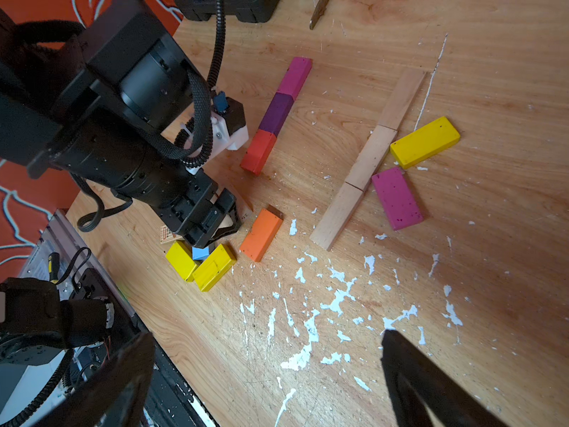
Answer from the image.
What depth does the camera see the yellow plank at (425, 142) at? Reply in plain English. Approximately 271 mm.
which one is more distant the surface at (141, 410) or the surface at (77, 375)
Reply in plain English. The surface at (77, 375) is further.
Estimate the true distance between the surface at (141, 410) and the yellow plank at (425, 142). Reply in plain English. Somewhere around 310 mm.
